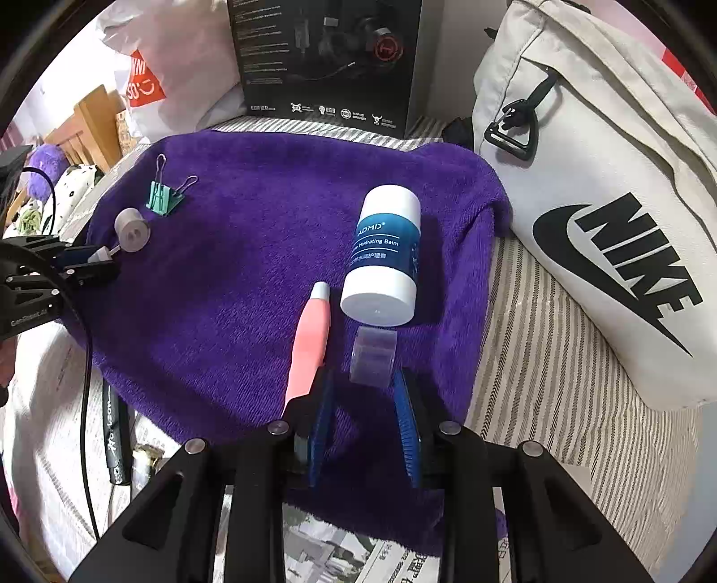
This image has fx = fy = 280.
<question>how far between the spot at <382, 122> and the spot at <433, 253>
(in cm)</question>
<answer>Approximately 17.1cm.</answer>
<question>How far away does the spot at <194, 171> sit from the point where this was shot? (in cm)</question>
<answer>Estimated at 21.0cm.</answer>
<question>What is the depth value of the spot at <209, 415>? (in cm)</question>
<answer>11.8cm from the camera.</answer>
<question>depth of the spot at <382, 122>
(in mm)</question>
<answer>It's 236mm away.</answer>
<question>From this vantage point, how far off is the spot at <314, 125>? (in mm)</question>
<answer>259mm or so.</answer>
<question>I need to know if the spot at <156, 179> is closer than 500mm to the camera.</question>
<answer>yes</answer>
